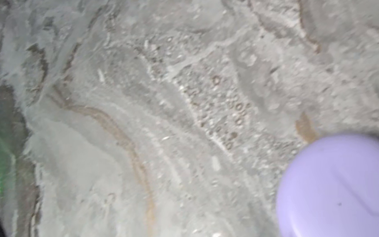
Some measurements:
**Question:** Is the distance from the camera to the surface at (45,9) smaller than the distance from the camera to the lavender case located at (351,210)? Answer in JSON.
**Answer:** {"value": false}

**Question:** Quick one: depth of the surface at (194,162) (cm)? Answer in JSON.
**Answer:** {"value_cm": 14.3}

**Question:** Depth estimate for the surface at (229,62), please. [cm] Answer in JSON.
**Answer:** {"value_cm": 15.0}

**Question:** How far does the surface at (124,235) lie from the point of view of this shot (cm)? Answer in JSON.
**Answer:** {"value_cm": 15.4}

**Question:** What's the depth to the surface at (297,79) (cm)? Answer in JSON.
**Answer:** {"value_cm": 12.3}

